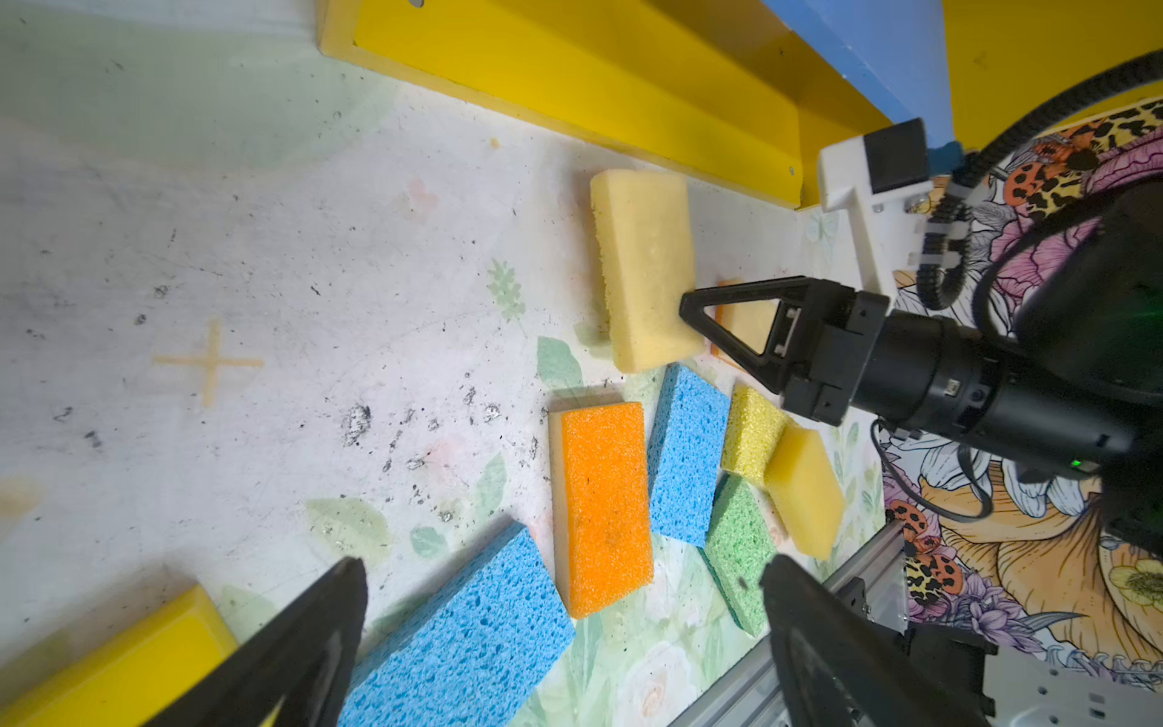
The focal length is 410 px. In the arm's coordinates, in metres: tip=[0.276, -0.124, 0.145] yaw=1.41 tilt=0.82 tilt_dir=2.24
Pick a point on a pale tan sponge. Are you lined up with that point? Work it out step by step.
Pale tan sponge: pixel (639, 200)
Spot straight below the gripper: (400, 485)
Error right in the picture ~ 0.125 m
Error up in the picture ~ 0.153 m
Picture right, in the arm's axes = (cos(yaw), sin(yaw)) = (cos(1.41), sin(1.41)) = (0.160, 0.987)
Picture up, in the arm's axes = (-sin(yaw), cos(yaw)) = (-0.987, 0.160)
Move = error right * picture right + error up * picture up = 0.125 * (0.160, 0.987) + 0.153 * (-0.987, 0.160) = (-0.131, 0.148) m
Target = tip + move = (0.276, -0.124) + (-0.131, 0.148) = (0.145, 0.024) m
Length of the move = sqrt((-0.131)**2 + 0.148**2) = 0.198 m
Lined up (within 0.02 m)? 0.198 >= 0.02, so no
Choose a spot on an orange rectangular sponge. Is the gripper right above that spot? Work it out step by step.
Orange rectangular sponge: pixel (603, 558)
Spot straight below the gripper: (400, 485)
Error right in the picture ~ 0.119 m
Error up in the picture ~ -0.054 m
Picture right, in the arm's axes = (cos(yaw), sin(yaw)) = (cos(1.41), sin(1.41)) = (0.160, 0.987)
Picture up, in the arm's axes = (-sin(yaw), cos(yaw)) = (-0.987, 0.160)
Move = error right * picture right + error up * picture up = 0.119 * (0.160, 0.987) + (-0.054) * (-0.987, 0.160) = (0.072, 0.109) m
Target = tip + move = (0.276, -0.124) + (0.072, 0.109) = (0.348, -0.015) m
Length of the move = sqrt(0.072**2 + 0.109**2) = 0.131 m
Lined up (within 0.02 m)? 0.131 >= 0.02, so no
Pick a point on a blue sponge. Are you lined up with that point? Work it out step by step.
Blue sponge: pixel (458, 670)
Spot straight below the gripper: (400, 485)
Error right in the picture ~ 0.027 m
Error up in the picture ~ -0.085 m
Picture right, in the arm's axes = (cos(yaw), sin(yaw)) = (cos(1.41), sin(1.41)) = (0.160, 0.987)
Picture up, in the arm's axes = (-sin(yaw), cos(yaw)) = (-0.987, 0.160)
Move = error right * picture right + error up * picture up = 0.027 * (0.160, 0.987) + (-0.085) * (-0.987, 0.160) = (0.088, 0.013) m
Target = tip + move = (0.276, -0.124) + (0.088, 0.013) = (0.364, -0.111) m
Length of the move = sqrt(0.088**2 + 0.013**2) = 0.089 m
Lined up (within 0.02 m)? 0.089 >= 0.02, so no
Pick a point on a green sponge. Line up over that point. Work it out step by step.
Green sponge: pixel (741, 549)
Spot straight below the gripper: (400, 485)
Error right in the picture ~ 0.283 m
Error up in the picture ~ -0.084 m
Picture right, in the arm's axes = (cos(yaw), sin(yaw)) = (cos(1.41), sin(1.41)) = (0.160, 0.987)
Picture up, in the arm's axes = (-sin(yaw), cos(yaw)) = (-0.987, 0.160)
Move = error right * picture right + error up * picture up = 0.283 * (0.160, 0.987) + (-0.084) * (-0.987, 0.160) = (0.128, 0.266) m
Target = tip + move = (0.276, -0.124) + (0.128, 0.266) = (0.404, 0.142) m
Length of the move = sqrt(0.128**2 + 0.266**2) = 0.295 m
Lined up already (within 0.02 m)? 0.295 >= 0.02, so no
